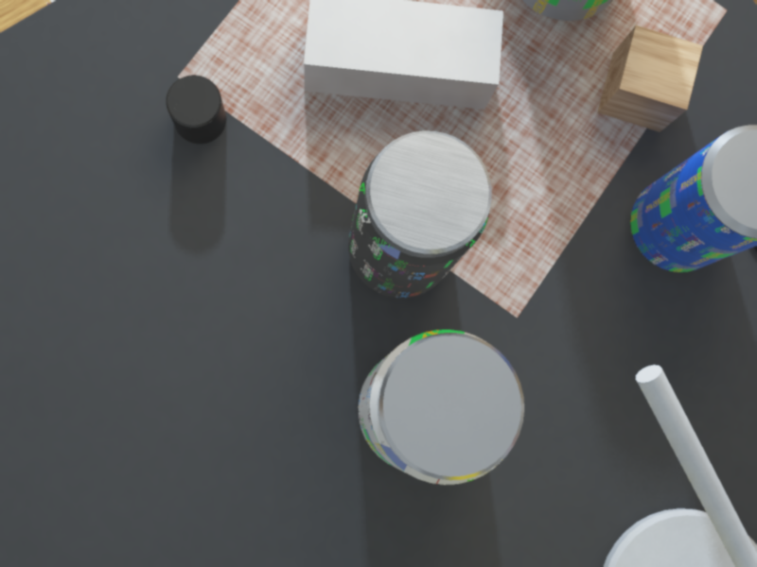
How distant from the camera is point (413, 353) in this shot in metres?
0.46

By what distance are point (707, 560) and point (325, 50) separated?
40.7 centimetres

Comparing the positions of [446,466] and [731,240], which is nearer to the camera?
[446,466]

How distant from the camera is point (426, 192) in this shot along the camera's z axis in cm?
45.9

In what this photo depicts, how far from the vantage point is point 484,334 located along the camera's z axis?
0.60m

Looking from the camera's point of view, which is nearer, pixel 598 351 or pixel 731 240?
pixel 731 240

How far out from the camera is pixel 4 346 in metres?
0.58

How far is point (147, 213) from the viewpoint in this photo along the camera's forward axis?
1.967 ft

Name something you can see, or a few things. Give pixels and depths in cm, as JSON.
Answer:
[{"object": "cylinder", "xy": [196, 109], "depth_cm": 57.4}, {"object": "jar", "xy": [417, 213], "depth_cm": 45.7}]

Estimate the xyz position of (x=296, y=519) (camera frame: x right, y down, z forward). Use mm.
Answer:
(-52, 150, 577)

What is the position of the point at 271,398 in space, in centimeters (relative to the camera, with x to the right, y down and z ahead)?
(-7.0, 7.5, 58.7)

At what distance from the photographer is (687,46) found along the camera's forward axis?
597 mm

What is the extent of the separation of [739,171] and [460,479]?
23.3 centimetres

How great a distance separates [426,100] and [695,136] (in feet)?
0.63

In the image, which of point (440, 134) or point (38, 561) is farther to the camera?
point (38, 561)

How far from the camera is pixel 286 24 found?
62.7 centimetres

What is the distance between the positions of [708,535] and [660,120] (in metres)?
0.28

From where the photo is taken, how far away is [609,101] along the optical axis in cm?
61.2
